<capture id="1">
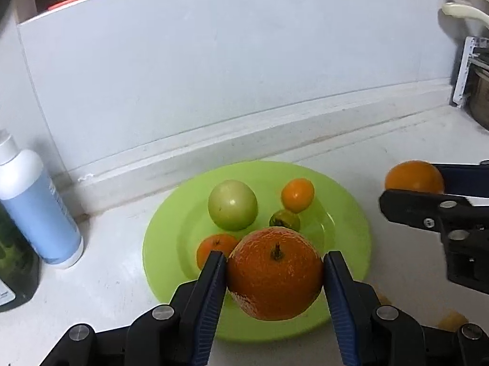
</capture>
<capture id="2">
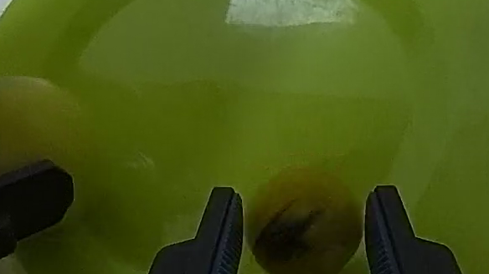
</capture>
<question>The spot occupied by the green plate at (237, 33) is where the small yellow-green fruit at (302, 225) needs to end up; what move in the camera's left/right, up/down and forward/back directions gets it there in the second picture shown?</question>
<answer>Left 26 mm; up 46 mm; forward 98 mm</answer>
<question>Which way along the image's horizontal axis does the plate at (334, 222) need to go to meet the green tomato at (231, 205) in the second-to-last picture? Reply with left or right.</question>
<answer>Left</answer>
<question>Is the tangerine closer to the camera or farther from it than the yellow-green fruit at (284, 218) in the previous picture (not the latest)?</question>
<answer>Closer</answer>
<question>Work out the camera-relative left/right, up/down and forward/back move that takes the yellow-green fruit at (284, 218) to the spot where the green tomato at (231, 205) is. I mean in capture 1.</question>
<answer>Left 50 mm; up 12 mm; forward 5 mm</answer>
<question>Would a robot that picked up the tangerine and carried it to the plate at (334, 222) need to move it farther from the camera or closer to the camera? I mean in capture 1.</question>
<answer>Farther</answer>
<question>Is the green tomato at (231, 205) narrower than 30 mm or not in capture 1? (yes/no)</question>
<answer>No</answer>
